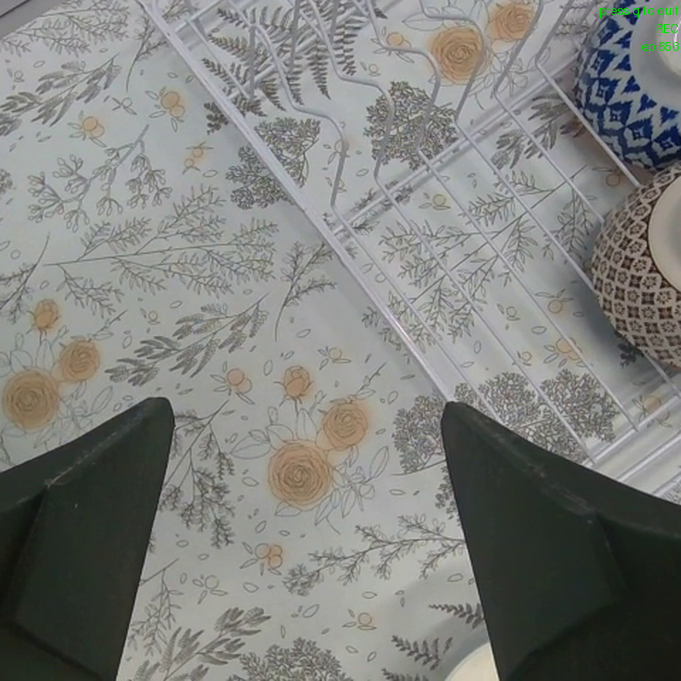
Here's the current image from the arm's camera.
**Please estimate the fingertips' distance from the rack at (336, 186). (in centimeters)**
Roughly 24 cm.

